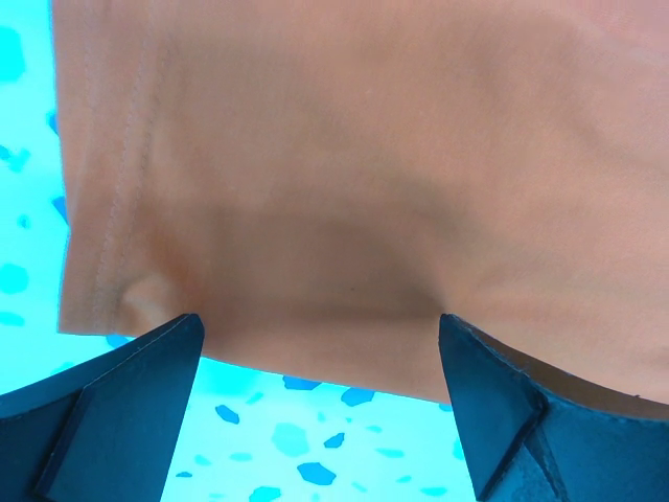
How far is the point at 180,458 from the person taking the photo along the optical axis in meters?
0.20

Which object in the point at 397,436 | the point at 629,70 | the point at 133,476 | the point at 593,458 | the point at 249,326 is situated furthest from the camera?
the point at 397,436

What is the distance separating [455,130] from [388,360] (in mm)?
93

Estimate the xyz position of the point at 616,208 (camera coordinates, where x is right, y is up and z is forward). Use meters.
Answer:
(0.097, 0.016, 0.143)

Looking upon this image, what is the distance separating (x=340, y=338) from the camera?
165mm

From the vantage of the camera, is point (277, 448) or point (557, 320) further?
point (277, 448)

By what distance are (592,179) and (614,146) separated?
0.01 m

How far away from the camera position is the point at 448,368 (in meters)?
0.14

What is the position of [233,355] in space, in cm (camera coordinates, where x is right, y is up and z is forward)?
(-4.4, -4.1, 16.6)

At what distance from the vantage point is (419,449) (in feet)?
0.65

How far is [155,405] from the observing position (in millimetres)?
109

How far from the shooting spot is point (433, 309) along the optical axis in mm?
160

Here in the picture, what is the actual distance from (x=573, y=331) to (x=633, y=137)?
0.08 m

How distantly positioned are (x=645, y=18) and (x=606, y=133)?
0.106 ft

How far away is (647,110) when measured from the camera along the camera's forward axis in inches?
5.05

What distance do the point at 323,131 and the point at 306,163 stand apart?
12 millimetres

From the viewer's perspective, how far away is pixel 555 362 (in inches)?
6.82

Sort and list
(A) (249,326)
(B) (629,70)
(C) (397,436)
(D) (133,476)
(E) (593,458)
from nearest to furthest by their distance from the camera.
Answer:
(E) (593,458)
(D) (133,476)
(B) (629,70)
(A) (249,326)
(C) (397,436)

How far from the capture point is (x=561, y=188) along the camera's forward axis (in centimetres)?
14.0

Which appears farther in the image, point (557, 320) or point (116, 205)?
point (557, 320)

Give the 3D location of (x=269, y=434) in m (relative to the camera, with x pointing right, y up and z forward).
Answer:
(-0.034, -0.086, 0.194)

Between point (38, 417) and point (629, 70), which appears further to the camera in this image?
point (629, 70)

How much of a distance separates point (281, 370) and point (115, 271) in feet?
0.25
